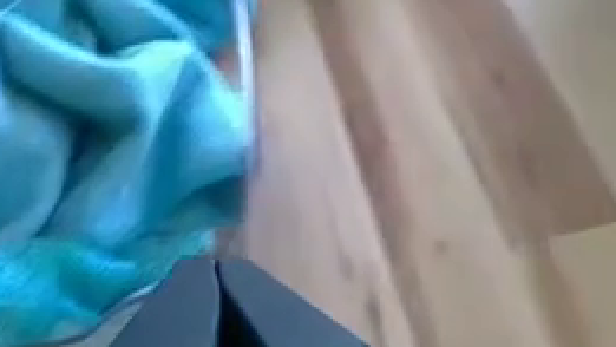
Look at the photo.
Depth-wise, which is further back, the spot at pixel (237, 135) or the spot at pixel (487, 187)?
The spot at pixel (487, 187)
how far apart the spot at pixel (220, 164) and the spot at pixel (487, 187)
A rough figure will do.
114 mm
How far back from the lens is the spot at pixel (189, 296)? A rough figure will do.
89 mm
